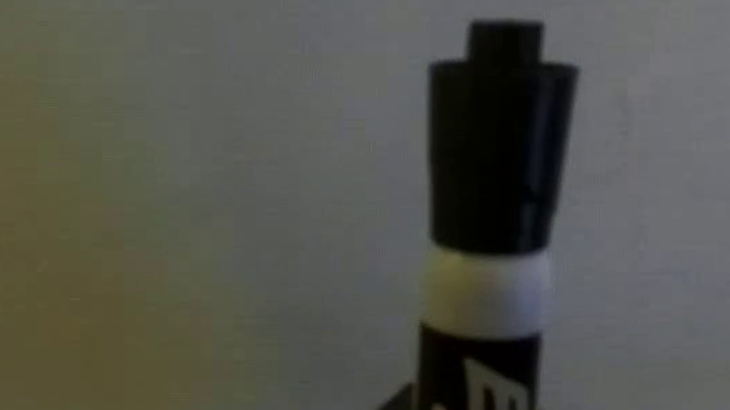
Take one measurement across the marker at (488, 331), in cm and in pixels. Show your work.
True span ≈ 1.5 cm
Edges: (421, 325), (540, 337)
Span in the image = √((540 − 421)² + (337 − 325)²) = 120 px
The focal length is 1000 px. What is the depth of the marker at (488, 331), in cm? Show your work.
Depth = focal length × true span / span in the image = 1000 × 1.5 / 120 = 12.5 cm
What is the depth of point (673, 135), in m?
0.175
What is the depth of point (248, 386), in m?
0.186
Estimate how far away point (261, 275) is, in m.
0.182
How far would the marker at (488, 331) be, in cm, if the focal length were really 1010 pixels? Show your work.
Depth = focal length × true span / span in the image = 1010 × 1.5 / 120 = 12.6 cm
